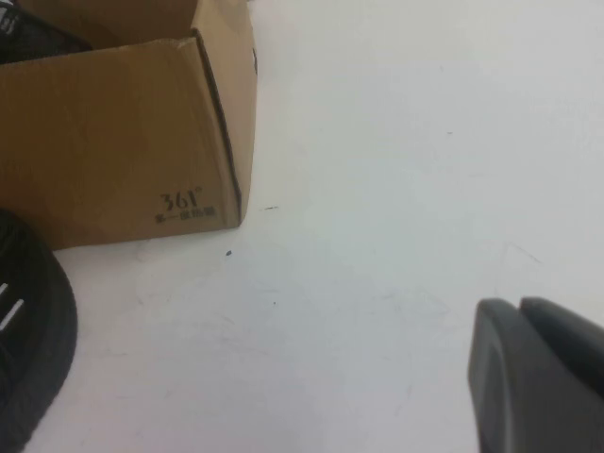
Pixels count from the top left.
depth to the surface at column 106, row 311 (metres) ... 0.321
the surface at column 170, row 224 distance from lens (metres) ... 0.355
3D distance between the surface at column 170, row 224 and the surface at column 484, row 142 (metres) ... 0.223
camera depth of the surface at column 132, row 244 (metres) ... 0.363
